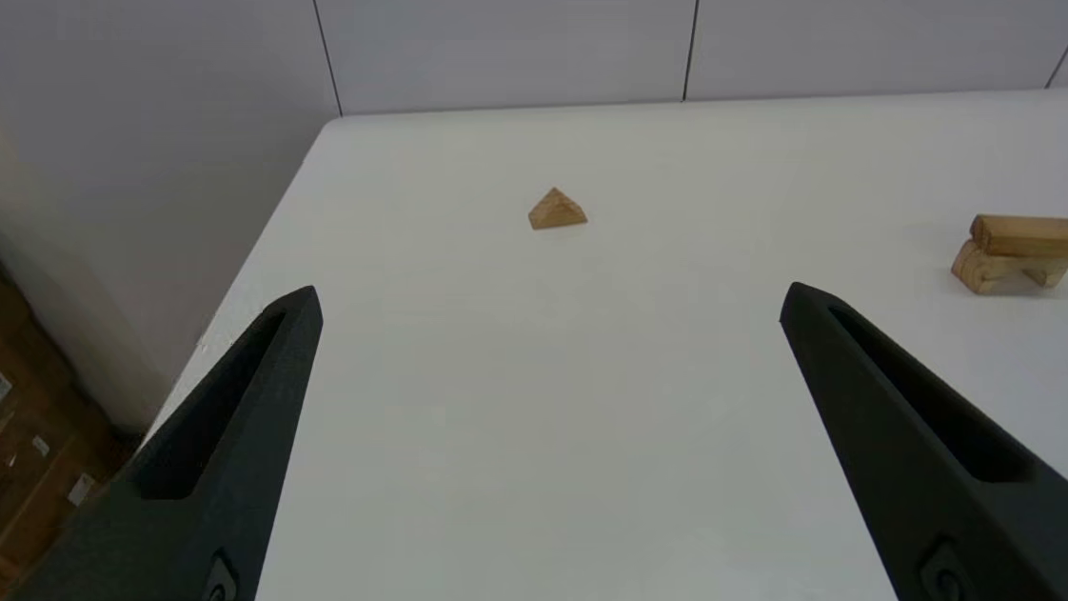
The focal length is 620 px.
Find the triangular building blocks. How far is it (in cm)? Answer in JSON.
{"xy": [558, 210], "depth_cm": 52.4}
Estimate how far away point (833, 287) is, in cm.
45.0
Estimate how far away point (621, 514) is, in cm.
32.0
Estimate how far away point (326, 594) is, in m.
0.296
